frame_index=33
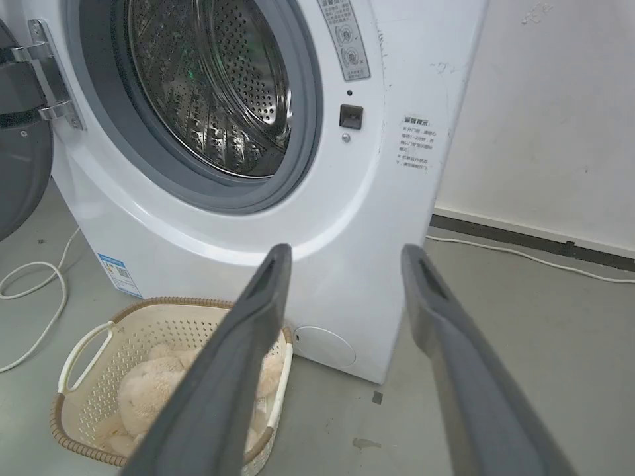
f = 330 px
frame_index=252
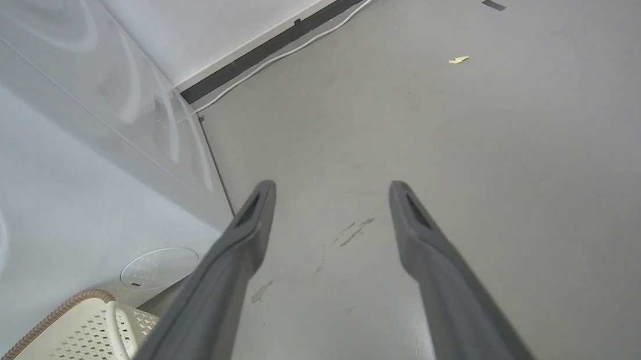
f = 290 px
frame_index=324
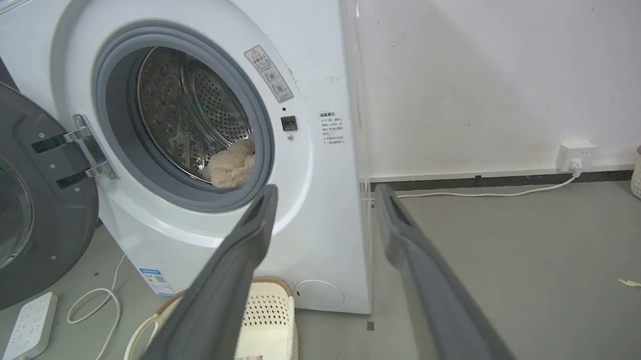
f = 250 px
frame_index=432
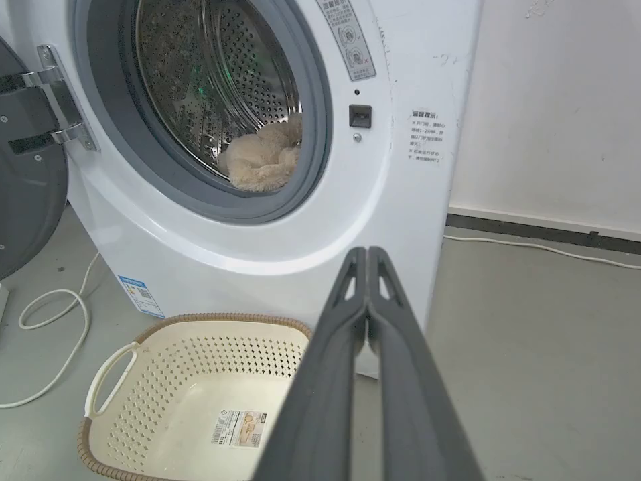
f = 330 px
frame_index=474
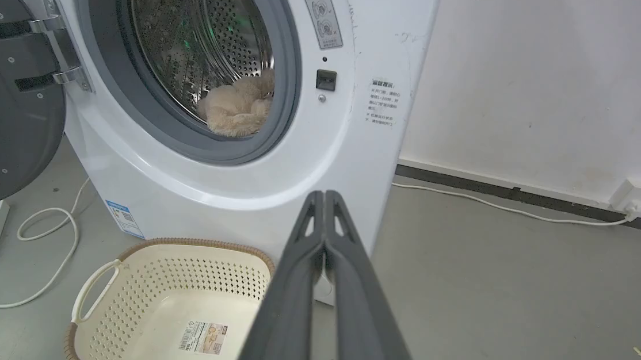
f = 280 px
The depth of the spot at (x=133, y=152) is 51.2 cm.
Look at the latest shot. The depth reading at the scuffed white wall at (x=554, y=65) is 66.5 cm.
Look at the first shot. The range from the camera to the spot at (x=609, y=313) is 69.9 cm.
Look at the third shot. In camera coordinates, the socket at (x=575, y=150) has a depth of 75.8 cm.
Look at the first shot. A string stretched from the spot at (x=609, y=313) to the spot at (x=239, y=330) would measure 94.8 cm.
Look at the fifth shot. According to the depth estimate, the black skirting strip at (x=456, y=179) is 91.5 cm from the camera.
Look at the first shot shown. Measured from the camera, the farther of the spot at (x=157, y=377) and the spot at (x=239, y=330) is the spot at (x=157, y=377).
